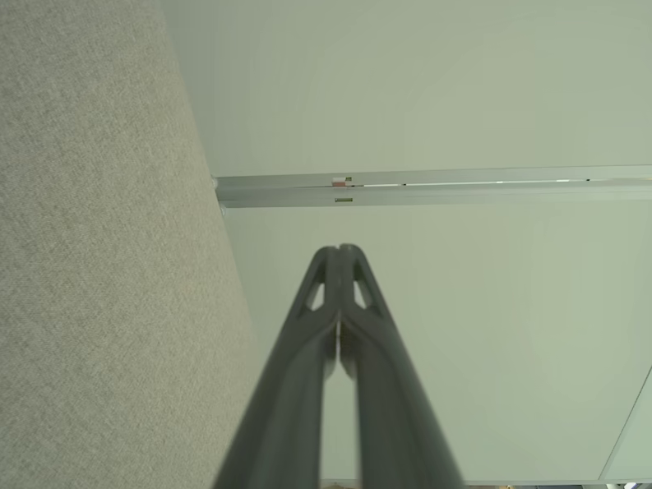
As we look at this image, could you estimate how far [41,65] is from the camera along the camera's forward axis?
0.180m

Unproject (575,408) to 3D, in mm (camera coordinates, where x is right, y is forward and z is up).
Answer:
(602, 956, -397)

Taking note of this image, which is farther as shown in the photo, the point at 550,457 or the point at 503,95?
the point at 550,457

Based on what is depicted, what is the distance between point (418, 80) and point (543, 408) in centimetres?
83.0

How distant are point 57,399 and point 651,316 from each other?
1.014 meters

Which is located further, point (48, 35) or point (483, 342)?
point (483, 342)

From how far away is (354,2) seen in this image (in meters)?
0.562

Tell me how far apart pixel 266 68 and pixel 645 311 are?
0.871 meters

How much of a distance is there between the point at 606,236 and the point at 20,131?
0.844 metres

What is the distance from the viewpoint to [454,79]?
597 mm

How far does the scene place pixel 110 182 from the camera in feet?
0.756

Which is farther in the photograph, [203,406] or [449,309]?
[449,309]

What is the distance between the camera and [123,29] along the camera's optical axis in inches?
9.65

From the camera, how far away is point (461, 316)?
85.0cm

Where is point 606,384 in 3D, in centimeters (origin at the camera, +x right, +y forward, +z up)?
(64.5, 90.7, -32.1)

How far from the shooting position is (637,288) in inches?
30.44

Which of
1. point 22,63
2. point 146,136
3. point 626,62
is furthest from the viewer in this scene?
point 626,62

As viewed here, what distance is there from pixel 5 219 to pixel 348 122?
1.856 ft

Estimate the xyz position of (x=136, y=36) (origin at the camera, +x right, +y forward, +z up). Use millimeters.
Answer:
(-125, 258, 138)

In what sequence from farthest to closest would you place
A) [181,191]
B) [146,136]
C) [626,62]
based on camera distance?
[626,62] → [181,191] → [146,136]

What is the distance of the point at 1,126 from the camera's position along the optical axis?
0.523 feet

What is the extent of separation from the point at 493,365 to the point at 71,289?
0.905m

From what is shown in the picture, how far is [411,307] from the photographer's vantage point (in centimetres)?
85.9
